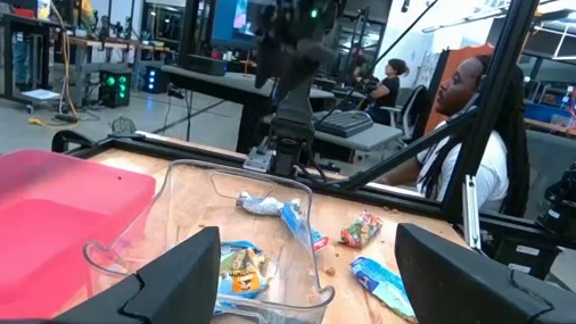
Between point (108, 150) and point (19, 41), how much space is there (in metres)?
3.772

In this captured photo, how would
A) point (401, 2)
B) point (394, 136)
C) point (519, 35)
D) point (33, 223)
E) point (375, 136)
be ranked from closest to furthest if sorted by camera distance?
point (33, 223) → point (519, 35) → point (375, 136) → point (394, 136) → point (401, 2)

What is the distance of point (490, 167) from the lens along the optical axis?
1229 mm

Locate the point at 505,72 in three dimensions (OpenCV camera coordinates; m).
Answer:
(0.417, -0.172, 0.724)

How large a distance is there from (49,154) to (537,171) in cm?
157.8

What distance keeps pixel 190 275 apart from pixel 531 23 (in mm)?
843

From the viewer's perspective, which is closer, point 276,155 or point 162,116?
point 276,155

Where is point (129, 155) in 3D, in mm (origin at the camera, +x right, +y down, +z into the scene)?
(-321, -14, 730)

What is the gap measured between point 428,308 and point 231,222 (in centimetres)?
46.3

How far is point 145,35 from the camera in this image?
4943mm

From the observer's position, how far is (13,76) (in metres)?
3.469

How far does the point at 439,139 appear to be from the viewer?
2.444 feet

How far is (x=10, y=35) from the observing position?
3395mm

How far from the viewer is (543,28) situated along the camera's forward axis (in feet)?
14.929

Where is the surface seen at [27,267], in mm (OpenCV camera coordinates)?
(-259, 105, 350)

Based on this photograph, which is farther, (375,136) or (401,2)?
(401,2)

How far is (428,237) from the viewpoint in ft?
0.307

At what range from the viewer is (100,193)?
18.73 inches

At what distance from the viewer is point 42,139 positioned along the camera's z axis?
2.957 m

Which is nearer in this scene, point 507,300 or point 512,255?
point 507,300

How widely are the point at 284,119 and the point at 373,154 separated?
0.536 meters

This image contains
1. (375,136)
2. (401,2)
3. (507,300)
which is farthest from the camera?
(401,2)

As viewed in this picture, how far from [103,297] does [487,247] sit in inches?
33.68
